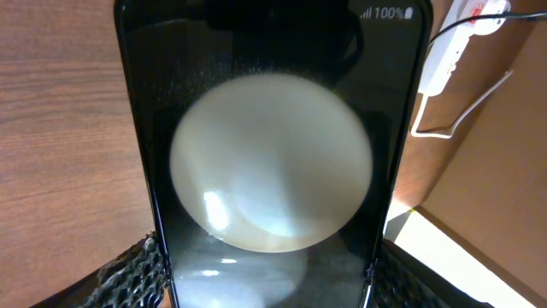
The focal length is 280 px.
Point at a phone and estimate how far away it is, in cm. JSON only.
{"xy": [348, 44], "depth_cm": 6.3}
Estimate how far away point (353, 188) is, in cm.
7.7
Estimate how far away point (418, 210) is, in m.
0.885
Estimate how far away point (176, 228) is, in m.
0.083
